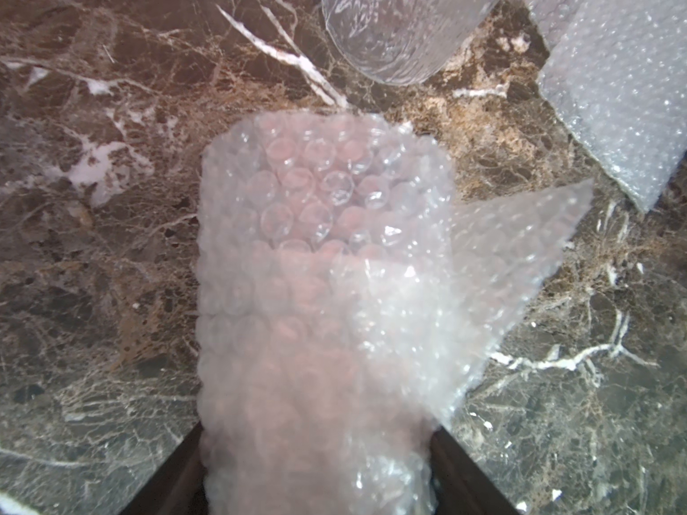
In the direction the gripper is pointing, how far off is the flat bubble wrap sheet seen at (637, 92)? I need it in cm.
17.8cm
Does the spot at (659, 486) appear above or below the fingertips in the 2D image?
below
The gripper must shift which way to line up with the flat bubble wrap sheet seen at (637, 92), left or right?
right
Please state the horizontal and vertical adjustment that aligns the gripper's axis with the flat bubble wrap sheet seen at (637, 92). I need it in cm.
22.9cm right, then 9.1cm up
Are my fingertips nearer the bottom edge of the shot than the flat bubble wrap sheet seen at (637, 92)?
yes
